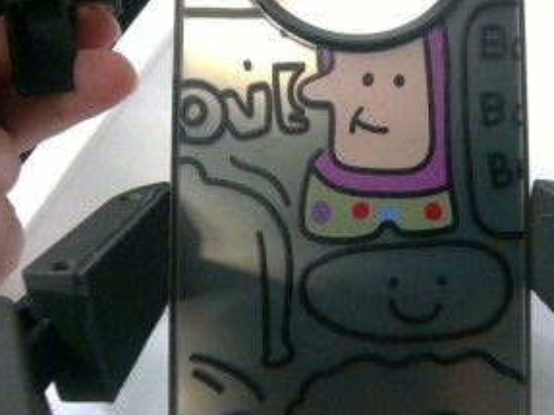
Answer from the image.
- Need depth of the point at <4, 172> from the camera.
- 12.4 cm
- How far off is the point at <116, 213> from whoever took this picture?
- 8.4 cm
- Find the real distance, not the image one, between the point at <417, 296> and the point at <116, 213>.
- 6.2 cm
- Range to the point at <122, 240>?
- 7.6 cm
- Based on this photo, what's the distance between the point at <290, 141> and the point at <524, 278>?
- 6.0 cm
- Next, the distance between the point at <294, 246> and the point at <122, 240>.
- 3.3 cm
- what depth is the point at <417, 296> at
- 8.5 cm
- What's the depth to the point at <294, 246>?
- 8.7 cm
